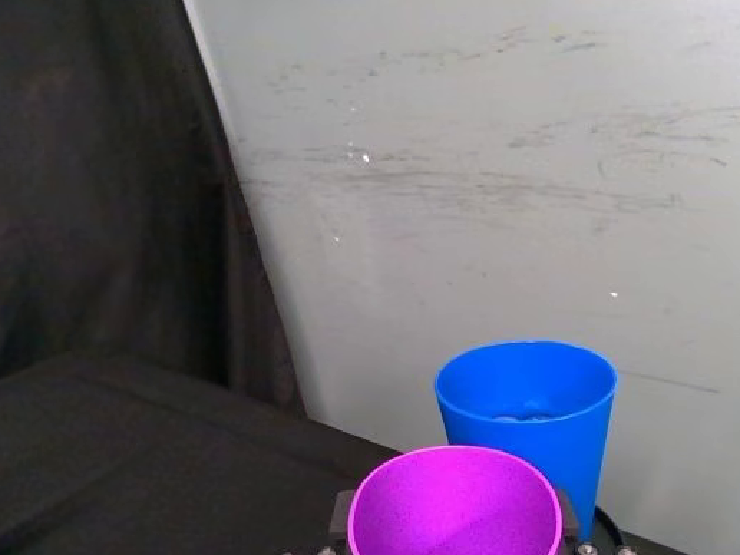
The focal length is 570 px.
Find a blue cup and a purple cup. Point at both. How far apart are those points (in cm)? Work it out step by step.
Blue cup: at (531, 399), depth: about 23.4 cm
Purple cup: at (455, 525), depth: about 16.4 cm
Gap across the image: about 4.6 cm
Depth gap = 23.4 - 16.4 = 7.0 cm
Total distance = sqrt(gap across the image^2 + depth gap^2) = sqrt(4.6^2 + 7.0^2) = 8.4 cm
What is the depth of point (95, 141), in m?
0.716
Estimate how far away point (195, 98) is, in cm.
81.1
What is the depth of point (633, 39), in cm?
47.1
